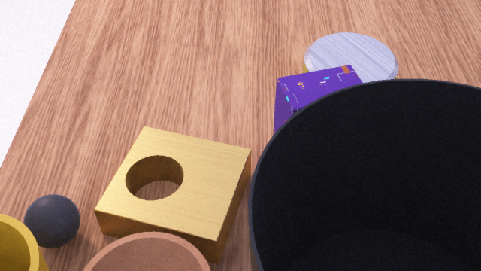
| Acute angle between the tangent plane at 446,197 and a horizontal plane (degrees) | 82° |
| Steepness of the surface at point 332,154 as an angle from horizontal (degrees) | 85° |
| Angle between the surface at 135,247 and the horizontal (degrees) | 76° |
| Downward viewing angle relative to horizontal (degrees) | 46° |
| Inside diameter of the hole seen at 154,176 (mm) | 42 mm |
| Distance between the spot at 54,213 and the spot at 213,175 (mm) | 112 mm |
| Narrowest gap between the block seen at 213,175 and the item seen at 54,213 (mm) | 13 mm |
